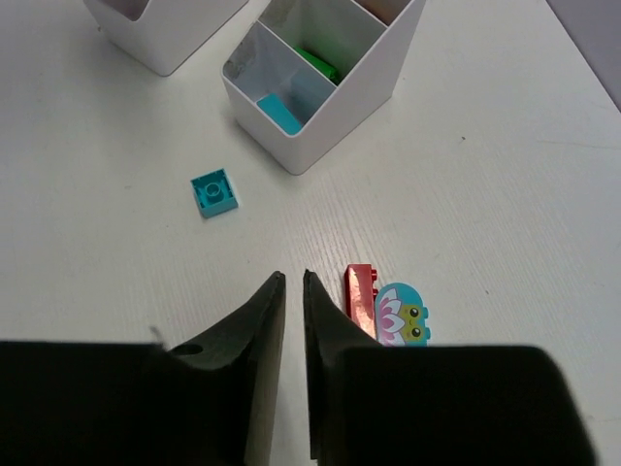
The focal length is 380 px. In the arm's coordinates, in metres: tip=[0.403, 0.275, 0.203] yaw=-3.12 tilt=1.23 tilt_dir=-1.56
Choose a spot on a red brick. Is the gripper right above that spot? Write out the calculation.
Red brick: at (361, 296)
Where the gripper would land: (296, 330)
Offset right in the image ≈ 0.051 m
Offset up in the image ≈ 0.024 m
Image right, in the arm's axes = (cos(yaw), sin(yaw)) = (cos(-3.12), sin(-3.12)) = (-1.000, -0.022)
Image up, in the arm's axes = (-sin(yaw), cos(yaw)) = (0.022, -1.000)
Move = offset right * image right + offset up * image up = 0.051 * (-1.000, -0.022) + 0.024 * (0.022, -1.000) = (-0.050, -0.025) m
Target = tip + move = (0.403, 0.275) + (-0.050, -0.025) = (0.353, 0.250) m
Distance to move = sqrt((-0.050)^2 + (-0.025)^2) = 0.056 m
Lined up (within 0.02 m)? 0.056 >= 0.02, so no
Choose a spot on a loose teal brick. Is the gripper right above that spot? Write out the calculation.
Loose teal brick: at (213, 191)
Where the gripper would land: (296, 330)
Offset right in the image ≈ -0.078 m
Offset up in the image ≈ 0.123 m
Image right, in the arm's axes = (cos(yaw), sin(yaw)) = (cos(-3.12), sin(-3.12)) = (-1.000, -0.022)
Image up, in the arm's axes = (-sin(yaw), cos(yaw)) = (0.022, -1.000)
Move = offset right * image right + offset up * image up = -0.078 * (-1.000, -0.022) + 0.123 * (0.022, -1.000) = (0.081, -0.121) m
Target = tip + move = (0.403, 0.275) + (0.081, -0.121) = (0.484, 0.154) m
Distance to move = sqrt(0.081^2 + (-0.121)^2) = 0.146 m
Lined up (within 0.02 m)? 0.146 >= 0.02, so no
